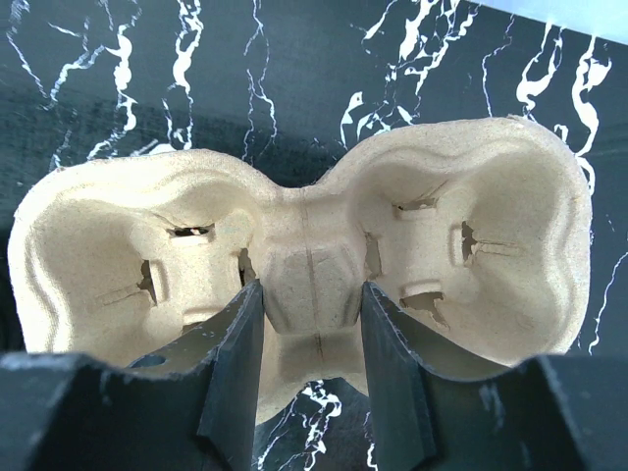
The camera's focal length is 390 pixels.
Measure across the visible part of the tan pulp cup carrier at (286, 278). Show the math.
Physical size ≈ 20.7 cm
Edge pixels: (18, 308), (589, 246)
Size in pixels = sqrt((589 - 18)^2 + (308 - 246)^2) = 574 px
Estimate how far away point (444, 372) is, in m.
0.065
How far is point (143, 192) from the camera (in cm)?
13.0
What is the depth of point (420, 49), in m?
0.241
